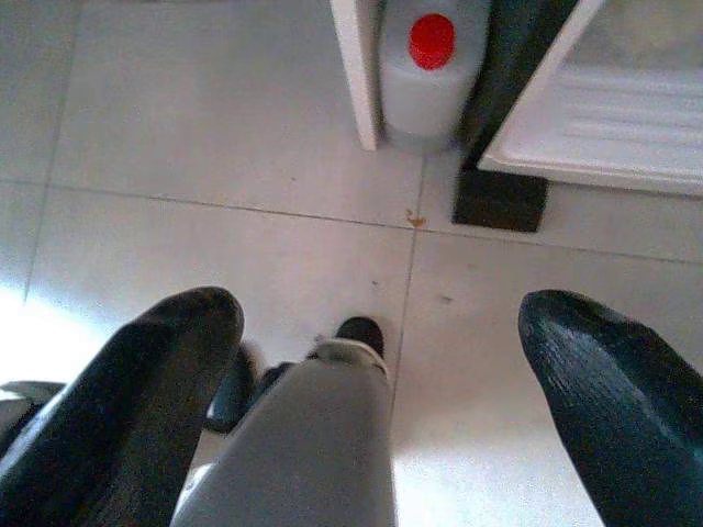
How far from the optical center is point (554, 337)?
0.09 metres

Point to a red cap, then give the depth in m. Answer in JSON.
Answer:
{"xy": [432, 65], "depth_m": 0.415}

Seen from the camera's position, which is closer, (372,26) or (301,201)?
(372,26)

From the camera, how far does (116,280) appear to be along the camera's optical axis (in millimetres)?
654

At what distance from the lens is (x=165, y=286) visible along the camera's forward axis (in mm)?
646

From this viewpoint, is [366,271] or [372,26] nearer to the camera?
[372,26]

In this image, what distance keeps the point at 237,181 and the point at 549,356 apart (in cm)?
61.1

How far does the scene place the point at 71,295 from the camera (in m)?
0.66

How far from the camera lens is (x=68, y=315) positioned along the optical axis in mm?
659

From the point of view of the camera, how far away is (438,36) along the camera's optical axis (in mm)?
395

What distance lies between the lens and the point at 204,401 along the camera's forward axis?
0.09 metres

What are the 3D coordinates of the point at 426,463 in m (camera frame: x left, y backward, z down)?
(-0.100, -0.591, 0.274)

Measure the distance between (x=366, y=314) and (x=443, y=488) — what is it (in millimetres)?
250

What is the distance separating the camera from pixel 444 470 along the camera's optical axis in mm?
588

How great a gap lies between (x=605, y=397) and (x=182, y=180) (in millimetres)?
667

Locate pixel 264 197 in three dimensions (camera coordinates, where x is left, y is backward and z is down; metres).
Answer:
(0.126, -0.642, -0.089)

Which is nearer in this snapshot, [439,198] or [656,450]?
[656,450]

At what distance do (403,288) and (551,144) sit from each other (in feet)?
0.85
